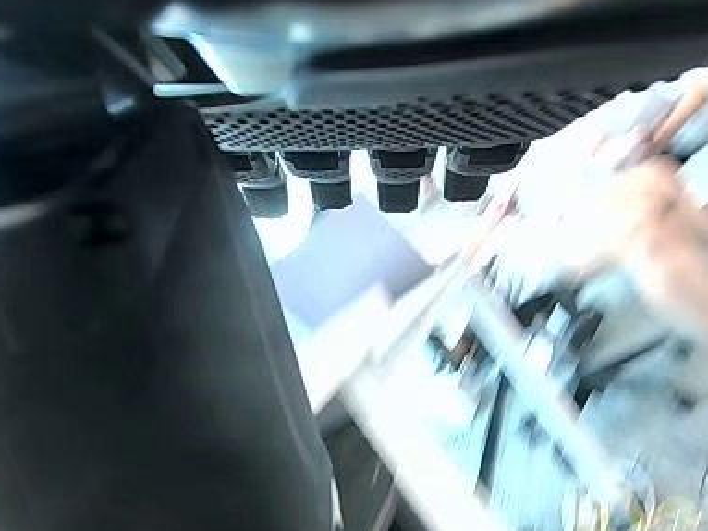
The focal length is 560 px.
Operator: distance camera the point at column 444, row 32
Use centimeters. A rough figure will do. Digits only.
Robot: 5
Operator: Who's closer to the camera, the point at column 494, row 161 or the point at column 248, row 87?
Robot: point at column 248, row 87
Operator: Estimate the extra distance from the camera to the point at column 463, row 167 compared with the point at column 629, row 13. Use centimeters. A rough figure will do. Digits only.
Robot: 8
